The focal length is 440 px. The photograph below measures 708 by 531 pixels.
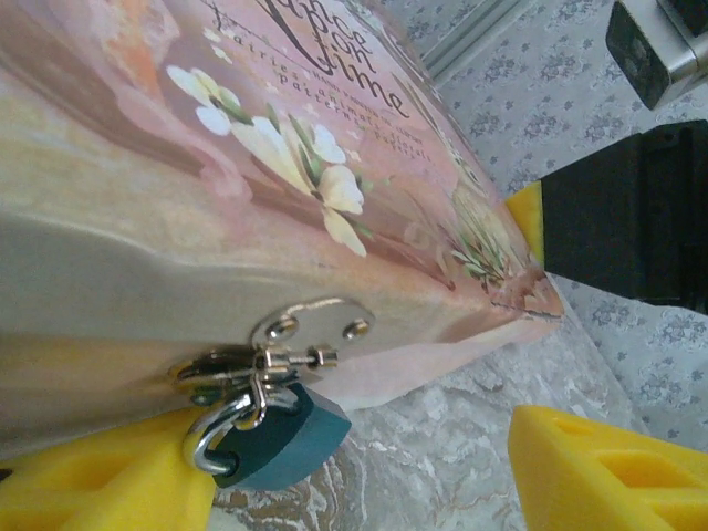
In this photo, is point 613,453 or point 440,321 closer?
point 613,453

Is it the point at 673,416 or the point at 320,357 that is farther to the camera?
the point at 673,416

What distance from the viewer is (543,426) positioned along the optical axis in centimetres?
7.8

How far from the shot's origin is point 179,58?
6.2 cm

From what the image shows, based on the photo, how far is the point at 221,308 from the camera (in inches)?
2.14

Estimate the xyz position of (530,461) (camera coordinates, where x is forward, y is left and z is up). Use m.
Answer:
(0.083, -0.034, -0.038)

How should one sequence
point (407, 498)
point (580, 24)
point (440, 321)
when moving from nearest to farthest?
point (440, 321)
point (407, 498)
point (580, 24)

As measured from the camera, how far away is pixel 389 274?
0.07 m

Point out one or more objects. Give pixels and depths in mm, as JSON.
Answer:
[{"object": "hasp", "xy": [315, 328], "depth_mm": 69}]

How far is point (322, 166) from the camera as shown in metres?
0.07

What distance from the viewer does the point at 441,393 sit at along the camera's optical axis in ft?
0.77

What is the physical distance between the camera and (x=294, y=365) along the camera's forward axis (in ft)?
0.25

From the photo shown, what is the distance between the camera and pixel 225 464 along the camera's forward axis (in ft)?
0.26

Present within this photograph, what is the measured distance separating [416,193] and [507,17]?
2.307 feet

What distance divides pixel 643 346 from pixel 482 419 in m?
0.45

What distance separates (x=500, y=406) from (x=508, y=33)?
62.1 cm

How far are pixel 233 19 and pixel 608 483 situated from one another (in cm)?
9.9

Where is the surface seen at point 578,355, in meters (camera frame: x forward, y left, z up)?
(0.484, -0.255, -0.101)
